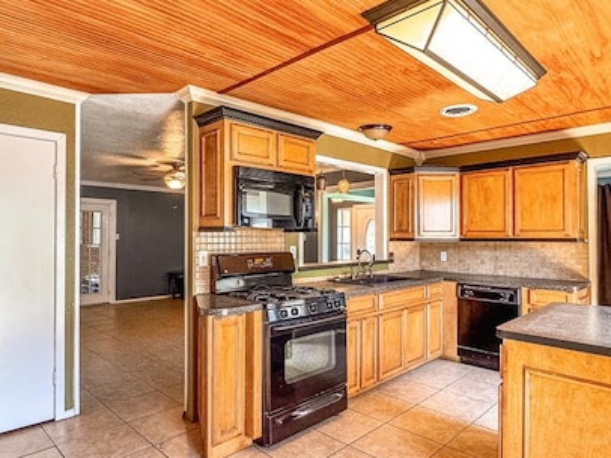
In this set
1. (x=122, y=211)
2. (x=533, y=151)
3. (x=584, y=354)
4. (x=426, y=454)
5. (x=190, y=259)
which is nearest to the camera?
(x=584, y=354)

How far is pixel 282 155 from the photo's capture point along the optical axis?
3.31 m

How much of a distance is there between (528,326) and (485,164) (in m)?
2.91

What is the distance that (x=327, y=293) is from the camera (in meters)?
3.16

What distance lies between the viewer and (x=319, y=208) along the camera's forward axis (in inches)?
196

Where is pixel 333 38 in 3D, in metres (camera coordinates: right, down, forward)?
(0.15, -1.03, 2.27)

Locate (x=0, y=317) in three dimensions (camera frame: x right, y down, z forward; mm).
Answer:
(-2006, 573, 2868)

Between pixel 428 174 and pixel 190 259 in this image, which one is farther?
pixel 428 174

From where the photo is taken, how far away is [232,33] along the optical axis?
2211 mm

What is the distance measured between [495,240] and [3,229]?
4327 millimetres

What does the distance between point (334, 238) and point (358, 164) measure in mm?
1284

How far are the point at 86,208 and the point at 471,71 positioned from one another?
7.54 metres

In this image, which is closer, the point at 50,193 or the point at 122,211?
the point at 50,193

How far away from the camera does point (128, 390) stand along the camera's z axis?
12.4ft

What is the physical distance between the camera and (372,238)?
546cm

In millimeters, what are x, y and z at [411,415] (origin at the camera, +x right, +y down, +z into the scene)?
(775, 1349, 3245)

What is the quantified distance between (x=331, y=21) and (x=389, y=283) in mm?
2446

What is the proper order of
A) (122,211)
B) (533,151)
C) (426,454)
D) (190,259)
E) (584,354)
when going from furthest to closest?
(122,211), (533,151), (190,259), (426,454), (584,354)

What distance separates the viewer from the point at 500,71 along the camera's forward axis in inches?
90.8

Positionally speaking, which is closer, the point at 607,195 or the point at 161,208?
the point at 607,195

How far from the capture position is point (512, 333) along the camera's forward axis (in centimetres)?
191

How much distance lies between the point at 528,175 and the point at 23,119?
14.3 feet

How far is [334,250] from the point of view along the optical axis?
5.52 metres
